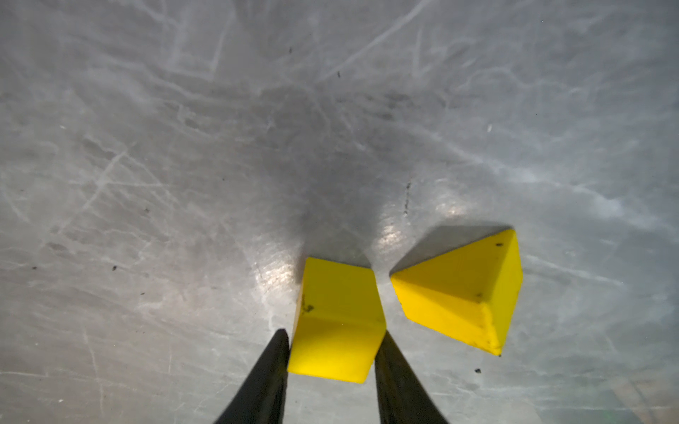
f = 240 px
Input: Depth reading at point column 499, row 102?
Output: 8.1 cm
Input: Between point column 561, row 178 and point column 360, row 363, what's the distance?
Output: 10.0 cm
Input: Guess how far point column 201, row 243 is from the lens.
Output: 10.2 cm
Input: Depth estimate for point column 366, row 287, please.
Output: 9.4 cm
Input: quick q: point column 276, row 142 under 4 cm from the cam? True or false?
Output: False
Input: Please report the distance between the lens and point column 147, row 176.
Output: 9.1 cm
